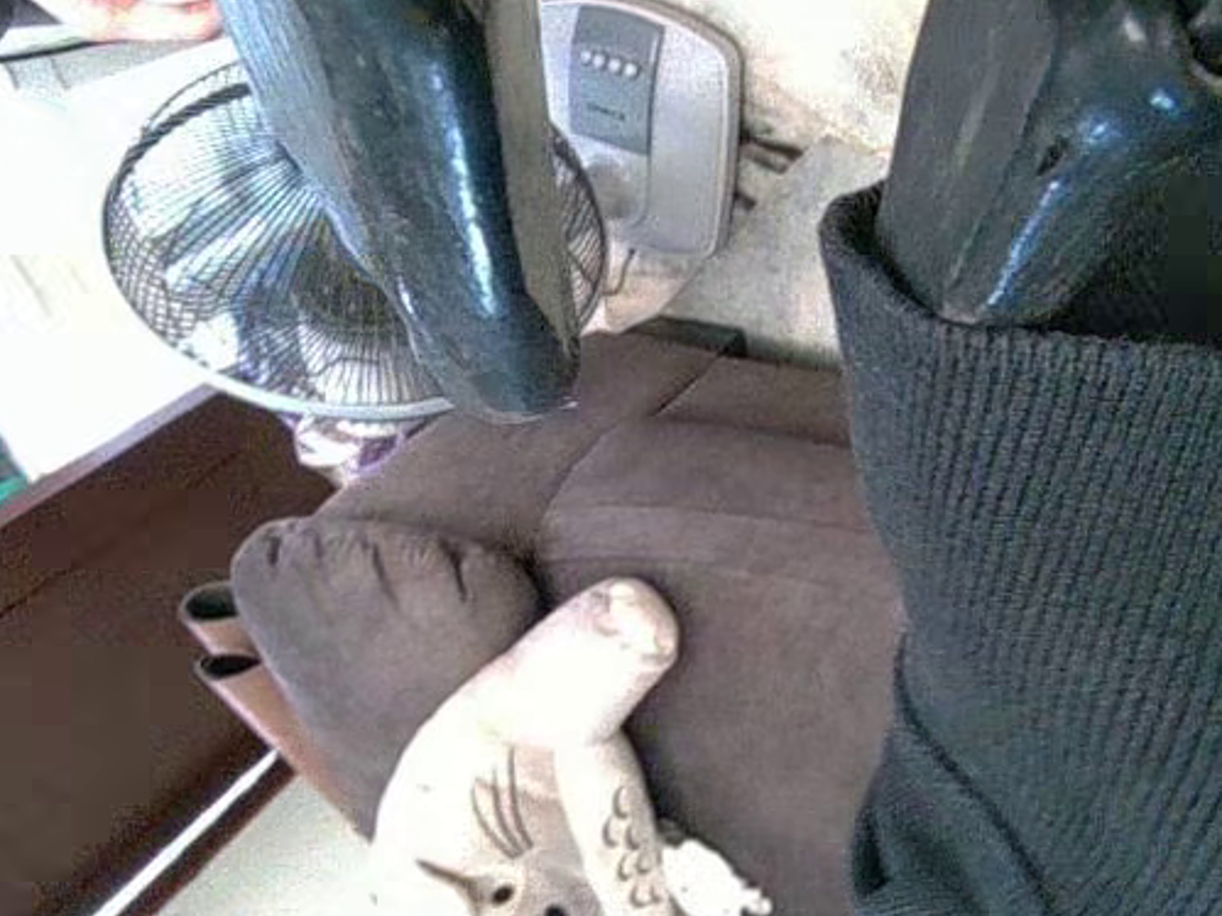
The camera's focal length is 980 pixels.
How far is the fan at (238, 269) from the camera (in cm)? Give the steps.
Physical size ≈ 25.1 cm
Edge pixels: (147, 128), (334, 418)
Size in the image = √((334 − 147)² + (418 − 128)²) = 345 px
Distance = focal length × physical size ÷ size in the image = 980 × 25.1 ÷ 345 = 71.3 cm
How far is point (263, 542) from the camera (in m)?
0.783
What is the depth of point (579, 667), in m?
0.674
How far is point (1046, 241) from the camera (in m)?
0.070
